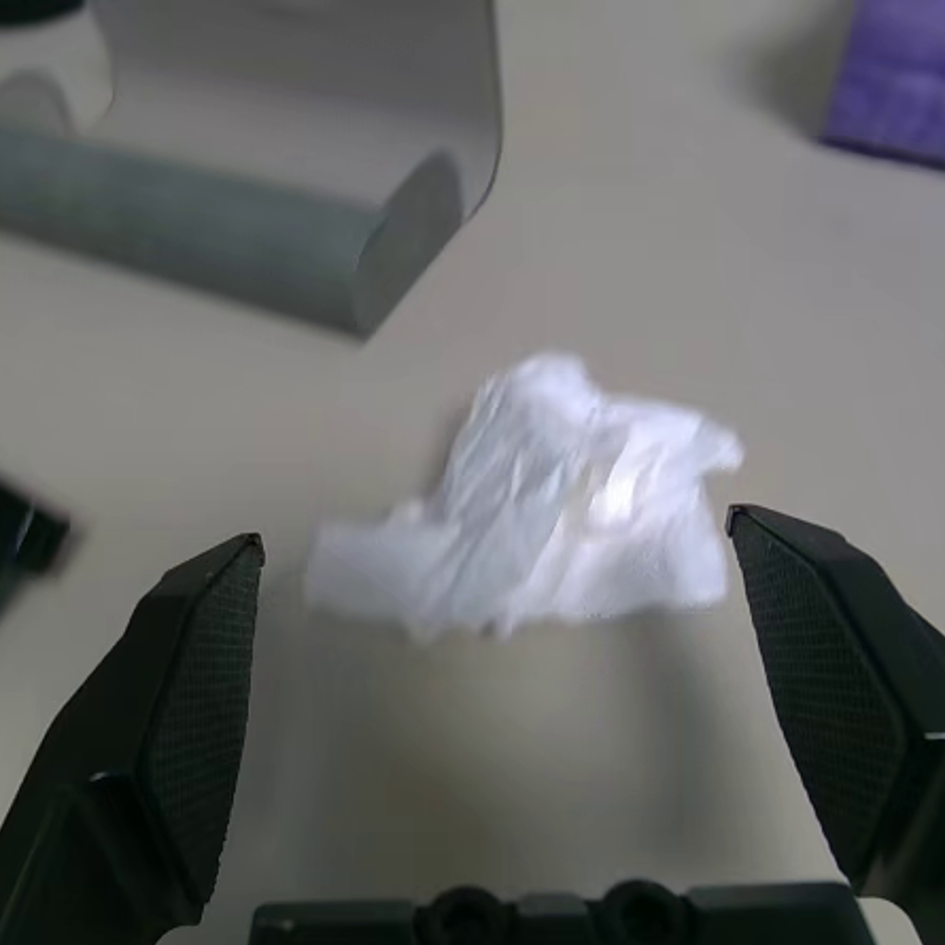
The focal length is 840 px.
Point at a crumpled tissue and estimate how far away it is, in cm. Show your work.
Position in the image: (531, 521)
Edge pixels: (516, 365), (530, 624)
Apparent size = sqrt((530 - 516)**2 + (624 - 365)**2) = 259 px
Physical size ~ 5.7 cm
Distance from the camera = focal length * physical size / apparent size = 840 * 5.7 / 259 = 18.5 cm
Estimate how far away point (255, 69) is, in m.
0.291
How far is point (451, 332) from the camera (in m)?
0.232
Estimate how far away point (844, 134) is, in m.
0.259
